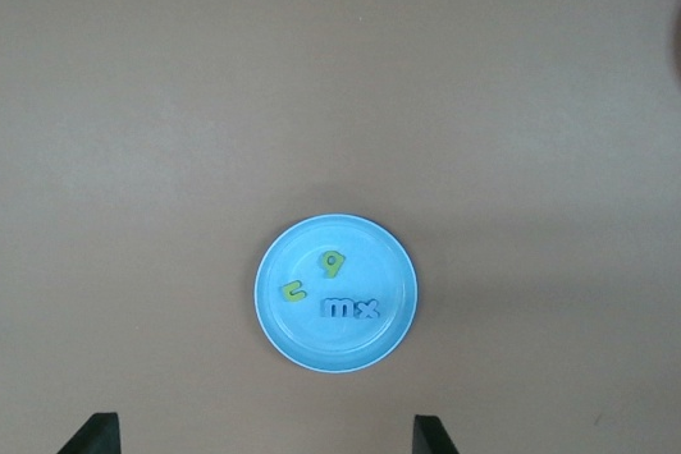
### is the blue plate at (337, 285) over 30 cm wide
no

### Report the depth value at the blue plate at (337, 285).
Around 0.630 m.

